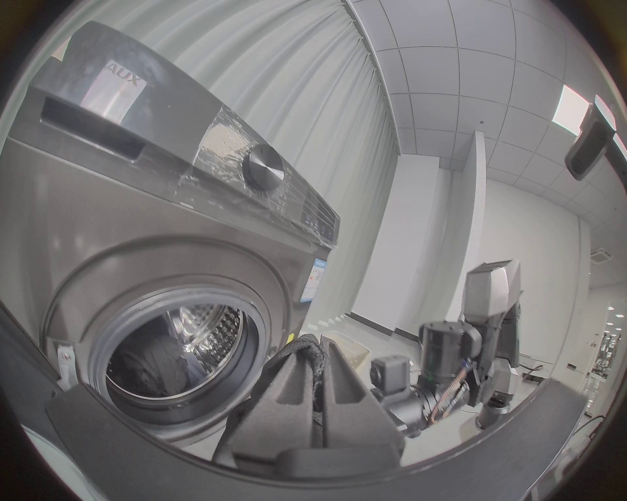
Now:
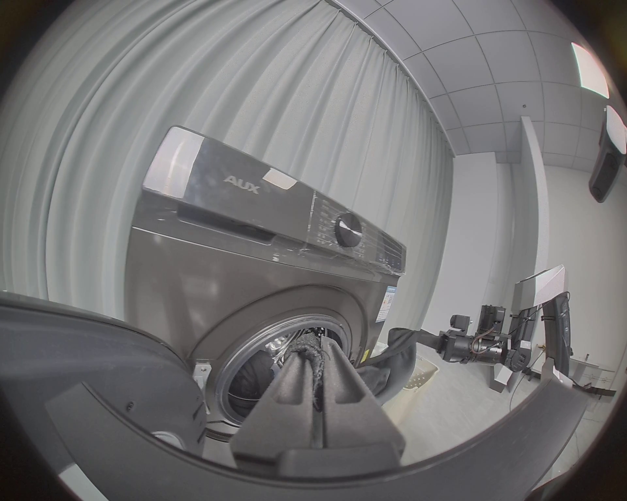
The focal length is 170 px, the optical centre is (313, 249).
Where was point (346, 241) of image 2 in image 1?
[259, 181]
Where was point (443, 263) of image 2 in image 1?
[374, 250]
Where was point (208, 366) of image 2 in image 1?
[71, 352]
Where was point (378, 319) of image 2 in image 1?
[303, 298]
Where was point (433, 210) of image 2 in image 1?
[371, 199]
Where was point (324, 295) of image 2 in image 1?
[224, 258]
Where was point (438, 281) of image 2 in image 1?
[369, 266]
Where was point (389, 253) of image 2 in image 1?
[319, 217]
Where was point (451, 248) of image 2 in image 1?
[383, 237]
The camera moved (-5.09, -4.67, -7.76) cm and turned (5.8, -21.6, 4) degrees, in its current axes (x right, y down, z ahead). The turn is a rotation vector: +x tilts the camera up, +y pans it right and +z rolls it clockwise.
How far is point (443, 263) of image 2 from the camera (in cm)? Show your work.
Match in image 1: (374, 250)
Lens distortion: too large to triangulate
Depth by eye: about 208.2 cm
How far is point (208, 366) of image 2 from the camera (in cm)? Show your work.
Match in image 1: (71, 352)
Lens distortion: too large to triangulate
Depth by eye: about 20.2 cm
